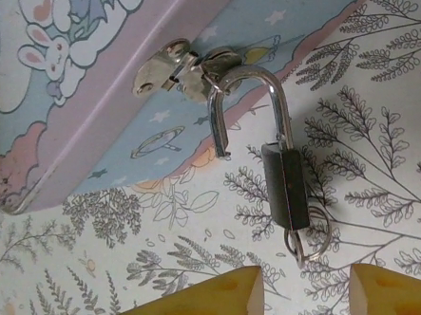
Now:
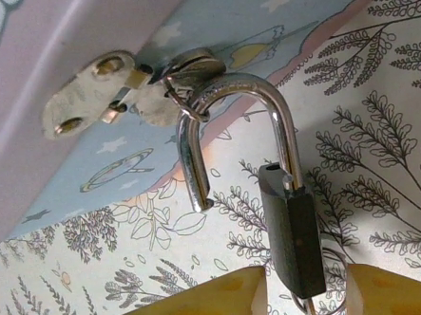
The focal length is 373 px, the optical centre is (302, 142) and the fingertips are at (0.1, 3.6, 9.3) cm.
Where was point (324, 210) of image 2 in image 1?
[311, 179]
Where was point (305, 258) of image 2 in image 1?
[294, 198]
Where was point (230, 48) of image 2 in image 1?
[245, 49]
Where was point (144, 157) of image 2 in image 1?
[177, 134]
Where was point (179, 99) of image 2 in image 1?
[211, 78]
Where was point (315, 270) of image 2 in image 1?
[301, 208]
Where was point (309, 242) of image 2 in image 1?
[297, 186]
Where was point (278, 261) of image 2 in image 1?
[274, 206]
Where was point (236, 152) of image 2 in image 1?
[244, 139]
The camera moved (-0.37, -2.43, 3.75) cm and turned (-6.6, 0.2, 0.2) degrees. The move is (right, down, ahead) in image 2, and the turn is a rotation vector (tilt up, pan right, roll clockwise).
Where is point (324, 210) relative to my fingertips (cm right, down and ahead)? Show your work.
Match in image 1: (311, 179)
Lens distortion: small
With the camera's turn undone = (311, 179) rotated by (6.6, -0.2, -0.2) degrees = (310, 136)
Parallax in y = 136 - 210 = -74 px
Pixels from centre = 136 - 142 = -6 px
Depth = (focal length * move down - pixels from centre * move ahead) / parallax = (373 * (-2.43) - (-6) * 3.75) / (-74) = (-906.39 - (-22.5)) / (-74) = -883.89 / (-74) = 11.9 cm
Right of the camera = (x - centre x) * depth / focal length = (324 - 302) * 11.9 / 373 = 0.7 cm
Down from the camera = (y - centre y) * depth / focal length = (210 - 142) * 11.9 / 373 = 2.2 cm
Offset = (right, down, depth) - fingertips = (0.7, 2.2, 11.9) - (0.1, 3.6, 9.3) = (0.6, -1.4, 2.6) cm
Between the fingers? no
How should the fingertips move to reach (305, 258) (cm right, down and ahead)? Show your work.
Match in image 1: (294, 198)
Lens distortion: small
With the camera's turn undone = (294, 198) rotated by (6.6, -0.2, -0.2) degrees = (293, 155)
Parallax in y = 155 - 258 = -103 px
Pixels from centre = 155 - 142 = 13 px
Depth = (focal length * move down - pixels from centre * move ahead) / parallax = (373 * (-2.43) - 13 * 3.75) / (-103) = (-906.39 - 48.75) / (-103) = -955.14 / (-103) = 9.3 cm
Right of the camera = (x - centre x) * depth / focal length = (305 - 302) * 9.3 / 373 = 0.1 cm
Down from the camera = (y - centre y) * depth / focal length = (258 - 142) * 9.3 / 373 = 2.9 cm
Offset = (right, down, depth) - fingertips = (0.1, 2.9, 9.3) - (0.1, 3.6, 9.3) = (0.0, -0.7, 0.0) cm
Between the fingers? yes
